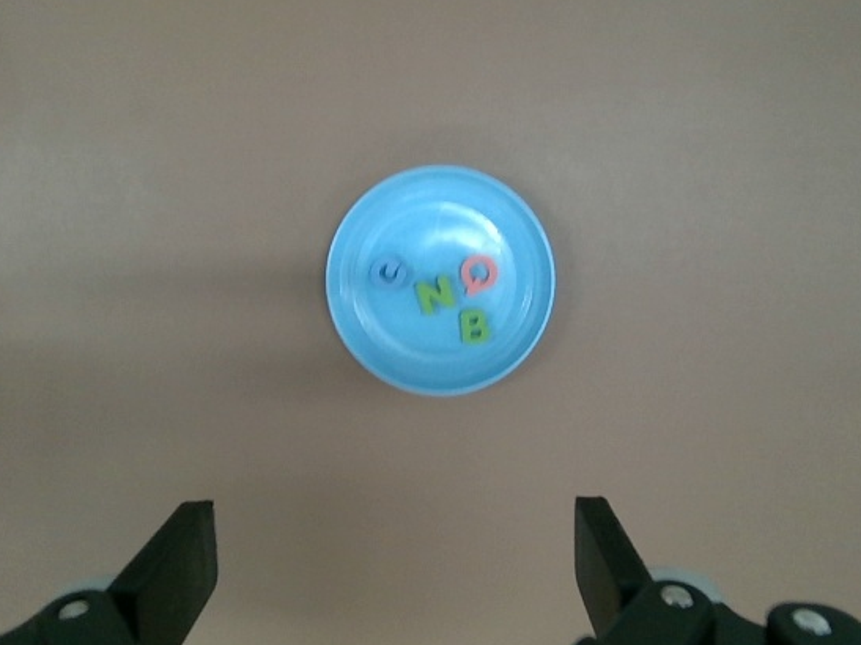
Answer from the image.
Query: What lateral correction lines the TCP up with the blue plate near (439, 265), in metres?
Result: 0.019 m right.
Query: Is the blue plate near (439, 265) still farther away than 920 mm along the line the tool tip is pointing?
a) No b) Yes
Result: a
